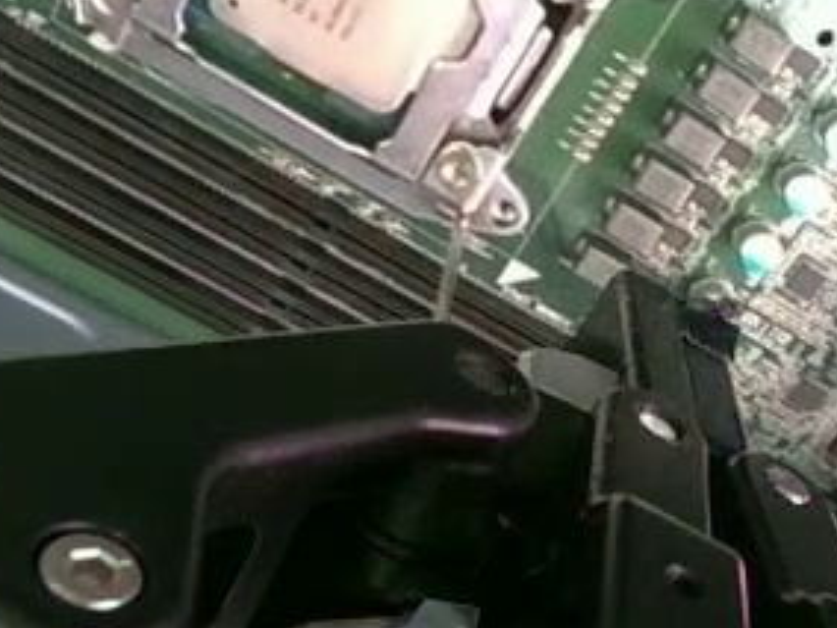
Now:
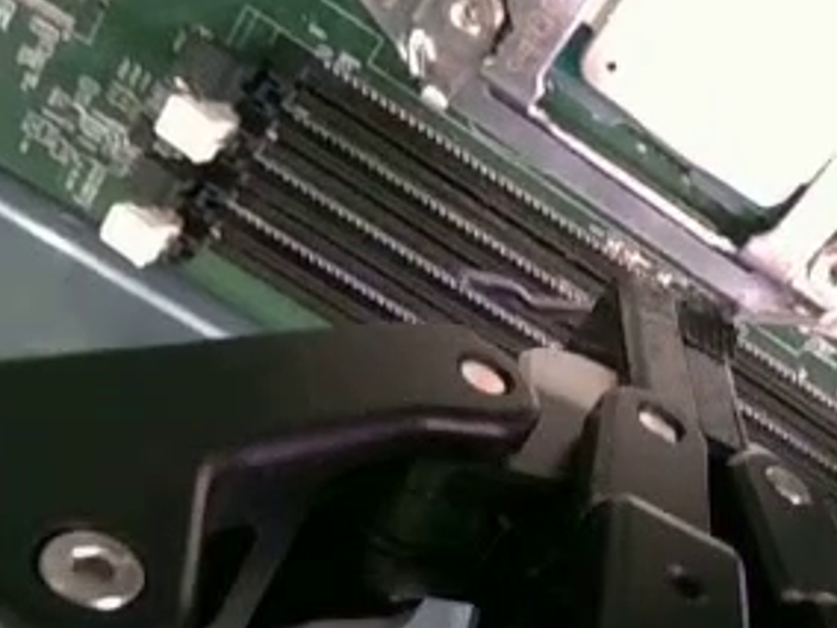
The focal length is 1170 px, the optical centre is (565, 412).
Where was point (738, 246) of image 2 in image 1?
[372, 152]
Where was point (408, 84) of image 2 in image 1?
[83, 32]
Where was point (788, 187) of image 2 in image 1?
[398, 96]
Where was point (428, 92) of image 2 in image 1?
[96, 37]
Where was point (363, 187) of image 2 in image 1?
[63, 124]
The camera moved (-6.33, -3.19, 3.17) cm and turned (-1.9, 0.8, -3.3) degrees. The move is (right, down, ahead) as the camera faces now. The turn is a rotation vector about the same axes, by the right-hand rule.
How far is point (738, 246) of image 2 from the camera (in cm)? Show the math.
In image 1: (372, 152)
Lens distortion: small
Corrected for the turn = (372, 152) rotated by (1.9, -0.8, 3.3) degrees = (370, 99)
Parallax in x = 370 - 738 = -368 px
Pixels from centre = 370 - 565 = -195 px
Depth = (focal length * move right - pixels from centre * move ahead) / parallax = (1170 * (-6.33) - (-195) * 3.17) / (-368) = (-7406.1 - (-618.15)) / (-368) = -6787.95 / (-368) = 18.4 cm
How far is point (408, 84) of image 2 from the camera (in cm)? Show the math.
In image 1: (83, 32)
Lens distortion: small
Corrected for the turn = (83, 32) rotated by (1.9, -0.8, 3.3) degrees = (82, -42)
Parallax in x = 82 - 408 = -326 px
Pixels from centre = 82 - 565 = -483 px
Depth = (focal length * move right - pixels from centre * move ahead) / parallax = (1170 * (-6.33) - (-483) * 3.17) / (-326) = (-7406.1 - (-1531.11)) / (-326) = -5874.99 / (-326) = 18.0 cm
